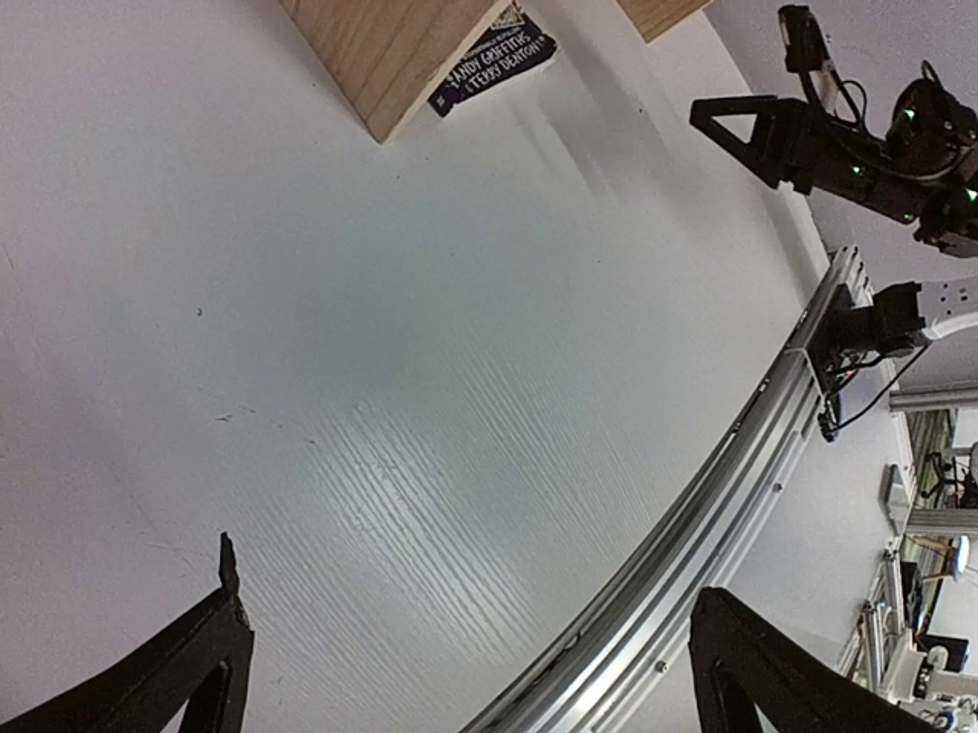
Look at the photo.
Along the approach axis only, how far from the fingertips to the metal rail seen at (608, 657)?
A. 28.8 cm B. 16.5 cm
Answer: B
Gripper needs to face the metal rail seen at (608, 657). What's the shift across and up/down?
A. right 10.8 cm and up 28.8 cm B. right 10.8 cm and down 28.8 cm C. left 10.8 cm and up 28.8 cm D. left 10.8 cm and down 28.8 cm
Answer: B
